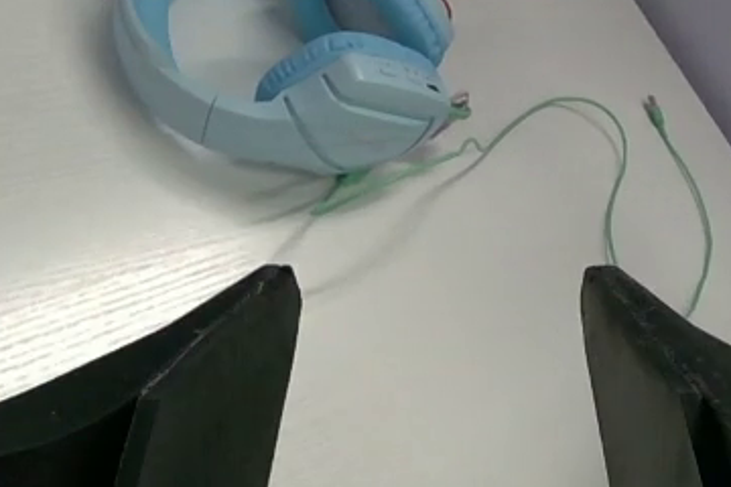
Q: How far does the hand need to go straight ahead to be even with the blue headphones located at <360, 98>?
a: 2 inches
b: 9 inches
c: 4 inches
d: 6 inches
A: b: 9 inches
Q: The blue headphones located at <360, 98> sits on which side of the fingers, left or right?
a: right
b: left
A: b: left
